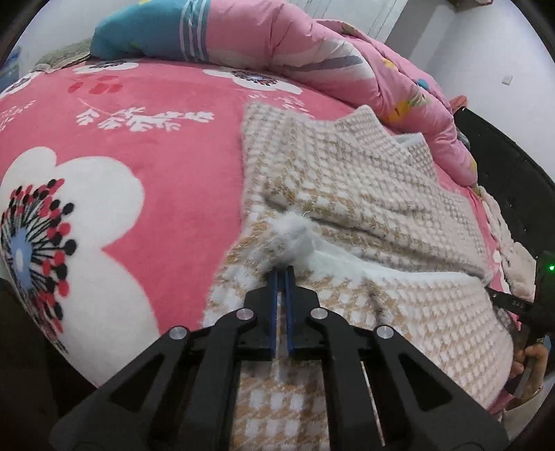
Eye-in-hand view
Q: Measure the straight-line distance from the spot at pixel [430, 206] to the spot at pixel [135, 233]. Measure in centimeters.
A: 28 centimetres
Q: Estimate how far the spot at pixel [247, 335] lies from the spot at pixel [276, 225] in the physical scene. Measure in centimeters.
A: 6 centimetres
Q: How much distance separates the camera from the spot at pixel [247, 335], in centimeters?
A: 7 centimetres
Q: please estimate depth for the spot at pixel [430, 206]
Measure in centimeters.
A: 20 centimetres
Q: Depth to the spot at pixel [276, 225], please. Measure in centimeters.
A: 12 centimetres
Q: Depth estimate for the spot at pixel [374, 57], please. Measure in centimeters.
A: 50 centimetres
Q: For the log: distance between the spot at pixel [118, 132] and the spot at pixel [374, 57], in centimeters?
A: 75 centimetres
Q: Depth check: is the spot at pixel [367, 118] in front of the spot at pixel [118, 132] from the camera's point of view?
A: no
